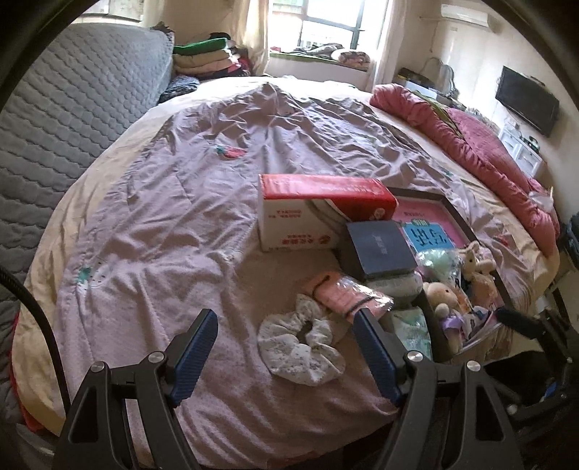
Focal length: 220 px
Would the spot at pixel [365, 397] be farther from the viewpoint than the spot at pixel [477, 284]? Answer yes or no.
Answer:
No.
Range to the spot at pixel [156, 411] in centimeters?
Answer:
Roughly 4.5 cm.
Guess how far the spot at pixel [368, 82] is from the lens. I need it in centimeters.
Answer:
Roughly 229.9 cm.
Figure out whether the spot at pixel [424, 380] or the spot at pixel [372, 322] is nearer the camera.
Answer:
The spot at pixel [424, 380].
